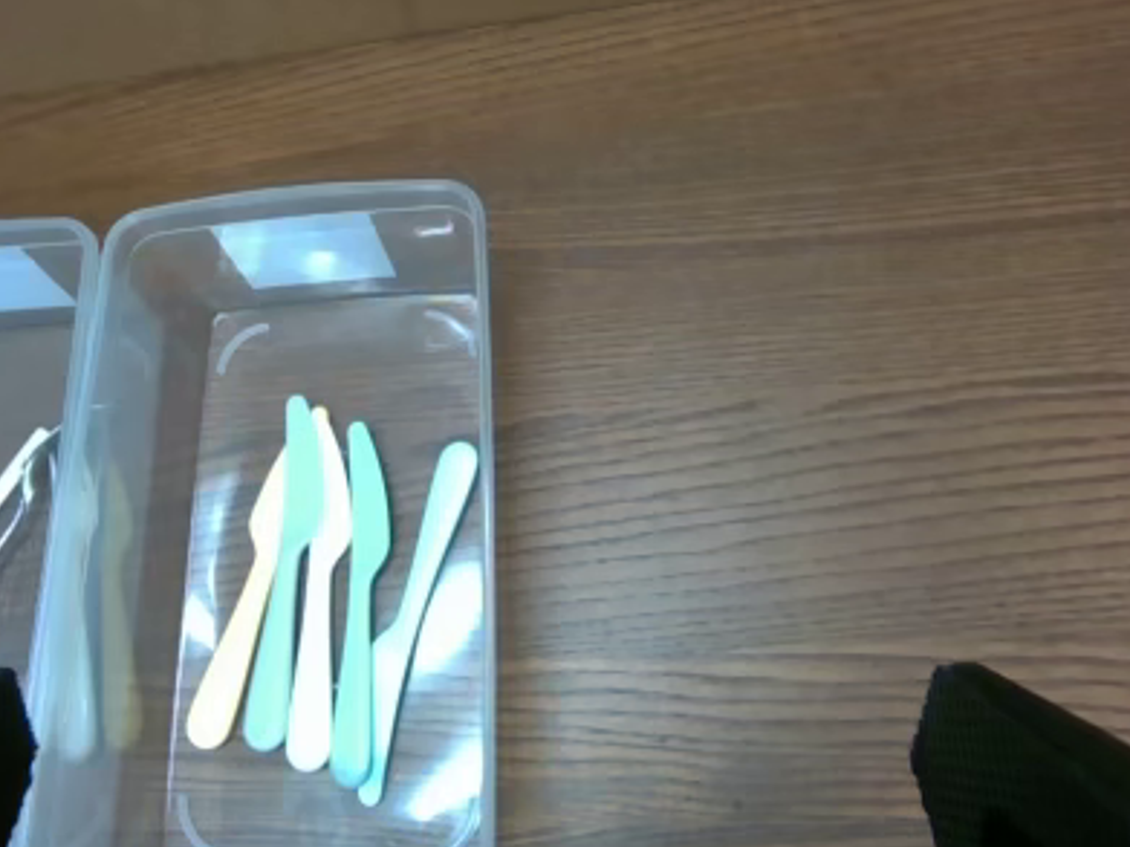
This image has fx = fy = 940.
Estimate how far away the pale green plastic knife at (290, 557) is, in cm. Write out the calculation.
Actual size ≈ 16.7 cm
Endpoints: (264, 750), (310, 412)
Apparent size = √((310 - 264)² + (750 - 412)²) = 341 px
Depth = focal length × actual size / apparent size = 940 × 16.7 / 341 = 46.0 cm
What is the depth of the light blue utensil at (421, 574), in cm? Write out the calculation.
Actual size ≈ 14.5 cm
Endpoints: (373, 737), (460, 443)
Apparent size = √((460 - 373)² + (737 - 443)²) = 307 px
Depth = focal length × actual size / apparent size = 940 × 14.5 / 307 = 44.4 cm
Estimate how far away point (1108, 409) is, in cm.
44.2
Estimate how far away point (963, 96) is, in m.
0.515
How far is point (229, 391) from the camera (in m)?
0.520
